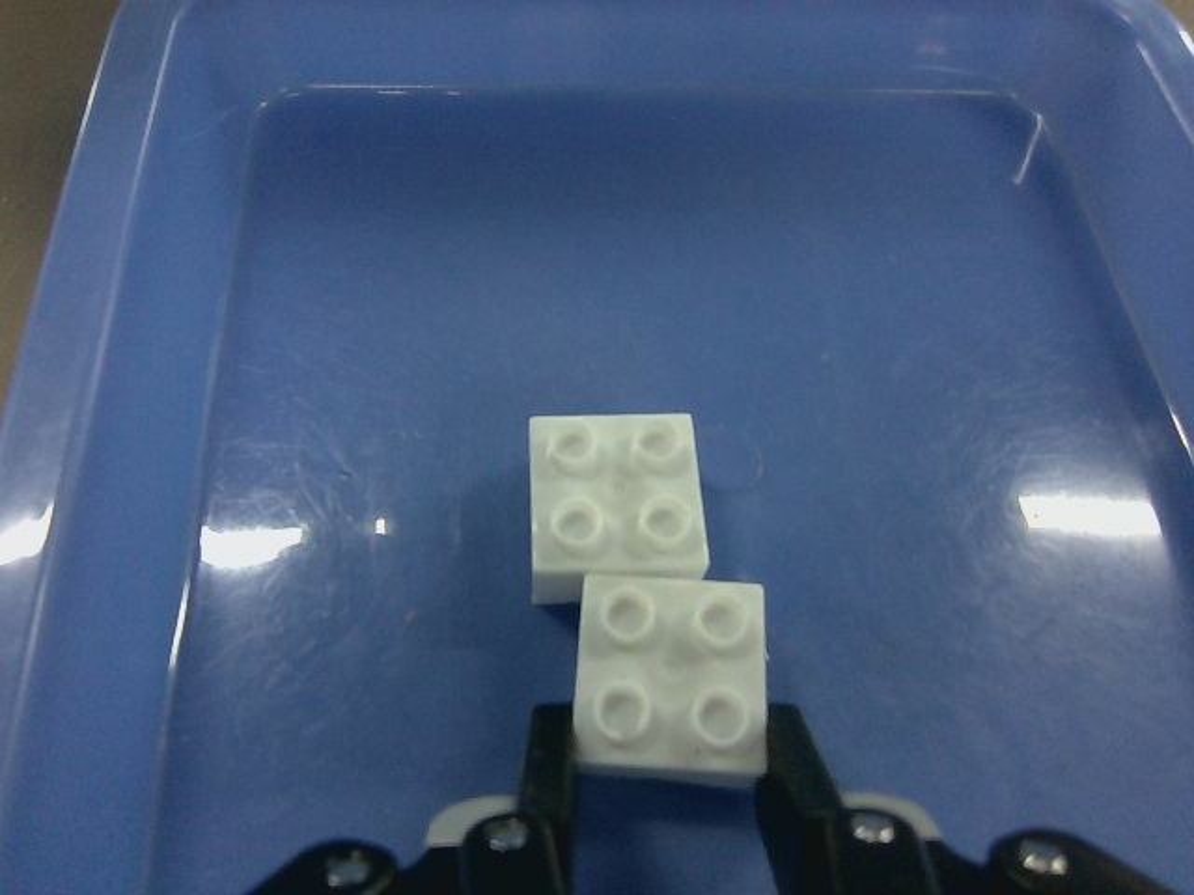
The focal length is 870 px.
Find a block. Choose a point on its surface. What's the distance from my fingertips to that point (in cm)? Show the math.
Where the fingertips would meet: pixel (664, 759), depth: about 16.0 cm
Block: pixel (668, 703), depth: about 14.3 cm
Forward = object depth - fingertip depth = 14.3 - 16.0 = -1.7 cm
Right of the fingertips: about -0.1 cm
Down from the fingertips: about -1.5 cm
Straight-line distance = sqrt(forward^2 + right^2 + down^2) = sqrt((-1.7)^2 + (-0.1)^2 + (-1.5)^2) = 2.3 cm
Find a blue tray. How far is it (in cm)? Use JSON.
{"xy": [881, 237], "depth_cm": 22.1}
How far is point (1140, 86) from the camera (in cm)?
22.0
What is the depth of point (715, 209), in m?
0.22
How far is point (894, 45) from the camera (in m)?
0.24
